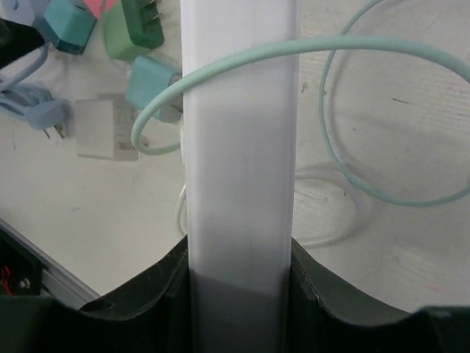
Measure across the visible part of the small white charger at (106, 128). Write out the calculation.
Real span ≈ 5.5 cm
Edge pixels: (106, 95), (106, 158)
Span in pixels = 158 − 95 = 63 px
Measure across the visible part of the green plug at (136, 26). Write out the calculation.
Real span ≈ 5.0 cm
Edge pixels: (103, 29), (160, 24)
Span in pixels = √((160 − 103)² + (29 − 24)²) = 57 px
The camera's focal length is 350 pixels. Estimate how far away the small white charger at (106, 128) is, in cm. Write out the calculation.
Distance = focal length × real span / span in pixels = 350 × 5.5 / 63 = 30.6 cm
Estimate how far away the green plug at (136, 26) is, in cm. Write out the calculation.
Distance = focal length × real span / span in pixels = 350 × 5.0 / 57 = 30.7 cm
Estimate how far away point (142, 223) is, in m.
0.342
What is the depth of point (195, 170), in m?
0.091
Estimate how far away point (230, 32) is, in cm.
8.3
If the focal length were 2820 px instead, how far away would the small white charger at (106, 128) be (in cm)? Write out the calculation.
Distance = focal length × real span / span in pixels = 2820 × 5.5 / 63 = 246.2 cm
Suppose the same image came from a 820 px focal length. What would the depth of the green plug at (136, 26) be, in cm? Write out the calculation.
Distance = focal length × real span / span in pixels = 820 × 5.0 / 57 = 71.9 cm
